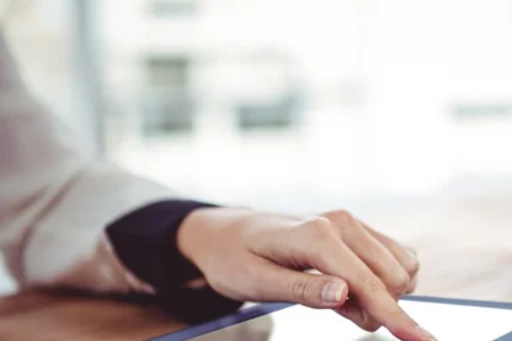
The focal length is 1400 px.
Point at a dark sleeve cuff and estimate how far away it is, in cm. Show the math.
Position in the image: (166, 260)
Endpoints: (132, 211), (208, 319)
Apparent span = sqrt((208 - 132)^2 + (319 - 211)^2) = 132 px
Physical span ≈ 7.9 cm
Distance from the camera = focal length * physical span / apparent span = 1400 * 7.9 / 132 = 83.8 cm
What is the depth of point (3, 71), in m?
0.98
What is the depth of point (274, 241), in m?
0.76
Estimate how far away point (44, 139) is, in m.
0.98
